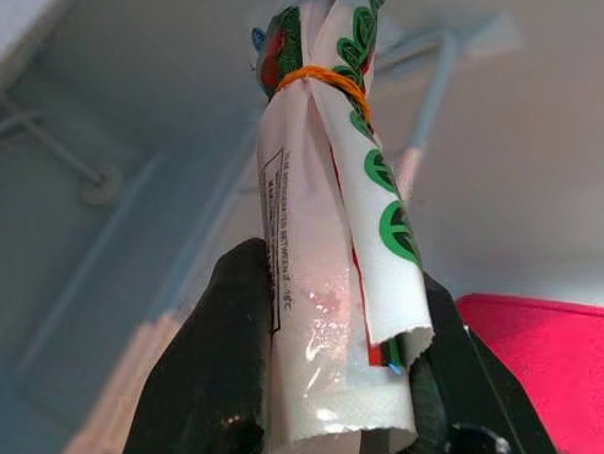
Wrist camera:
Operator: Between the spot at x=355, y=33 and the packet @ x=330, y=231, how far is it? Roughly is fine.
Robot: 7 cm
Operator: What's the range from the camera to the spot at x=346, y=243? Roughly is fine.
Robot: 7 cm
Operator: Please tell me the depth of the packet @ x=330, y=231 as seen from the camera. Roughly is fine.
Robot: 7 cm
